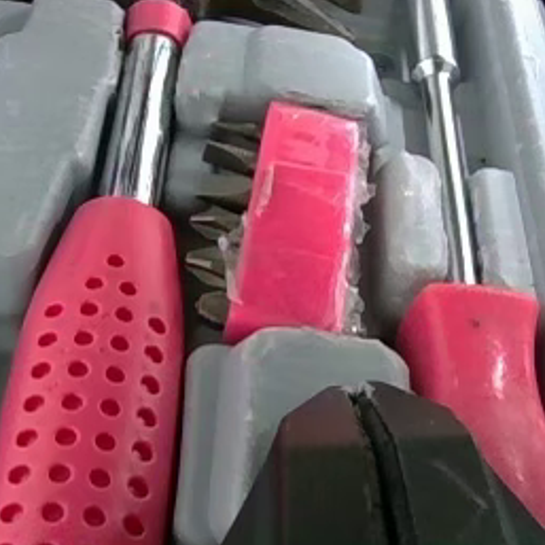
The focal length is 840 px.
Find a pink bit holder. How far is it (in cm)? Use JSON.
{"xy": [295, 225], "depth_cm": 12.6}
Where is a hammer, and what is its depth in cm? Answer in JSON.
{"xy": [77, 456], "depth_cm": 9.8}
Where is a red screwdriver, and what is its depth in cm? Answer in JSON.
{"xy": [478, 376], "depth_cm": 11.4}
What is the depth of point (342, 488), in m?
0.072
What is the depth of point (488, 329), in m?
0.118
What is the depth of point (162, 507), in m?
0.100
